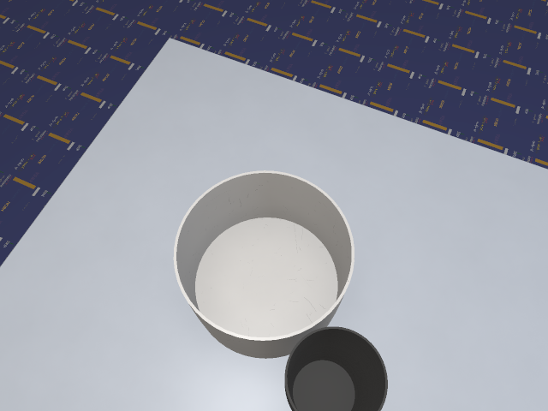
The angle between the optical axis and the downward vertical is 26°.
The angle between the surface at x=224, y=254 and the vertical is 90°.
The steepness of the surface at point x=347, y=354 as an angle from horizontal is 85°.
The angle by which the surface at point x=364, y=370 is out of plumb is 4°.
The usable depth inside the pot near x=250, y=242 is 10 centimeters.
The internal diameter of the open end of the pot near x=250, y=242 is 16 centimeters.
